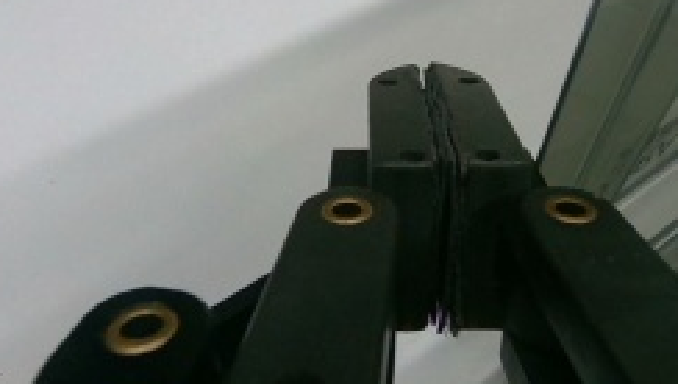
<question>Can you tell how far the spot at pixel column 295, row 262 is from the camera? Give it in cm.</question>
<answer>The spot at pixel column 295, row 262 sits about 7.0 centimeters away.</answer>
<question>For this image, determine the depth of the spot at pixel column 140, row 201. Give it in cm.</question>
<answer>It's roughly 16.8 centimeters from the lens.</answer>
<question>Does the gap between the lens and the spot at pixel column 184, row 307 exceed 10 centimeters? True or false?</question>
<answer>false</answer>
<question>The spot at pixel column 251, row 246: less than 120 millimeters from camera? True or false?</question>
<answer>false</answer>
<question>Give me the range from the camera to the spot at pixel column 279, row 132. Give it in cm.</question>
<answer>17.9 centimeters or so.</answer>
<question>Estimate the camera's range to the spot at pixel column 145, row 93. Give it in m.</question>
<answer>Roughly 0.182 meters from the viewpoint.</answer>
